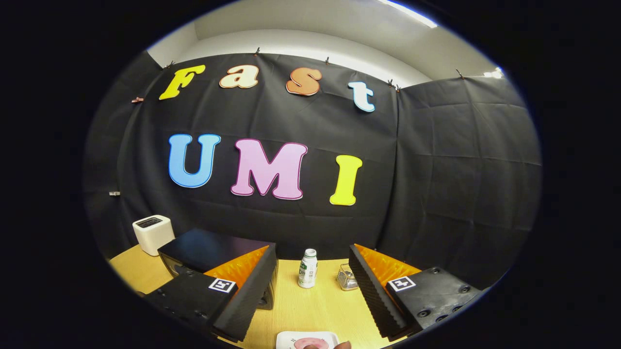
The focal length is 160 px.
How far does the camera sit from the oven at <203, 252>?
Answer: 0.326 m
Find the distance between the spot at pixel <314, 86> and the camera.
Answer: 0.778 m
Is it the case that the small white bottle at <307, 268> is closer to the camera than the spot at pixel <224, 93>?
Answer: Yes
Which sits further from the lens, the spot at pixel <432, 241> or the spot at pixel <401, 80>?
Answer: The spot at pixel <401, 80>
If I'm looking through this camera, how far away is the spot at pixel <318, 189>?
Answer: 0.808 m
What's the distance to the spot at pixel <259, 185> from the camera position?
Answer: 0.730 m
From this vantage point, how far off is the spot at pixel <296, 230>?
Answer: 0.781 m
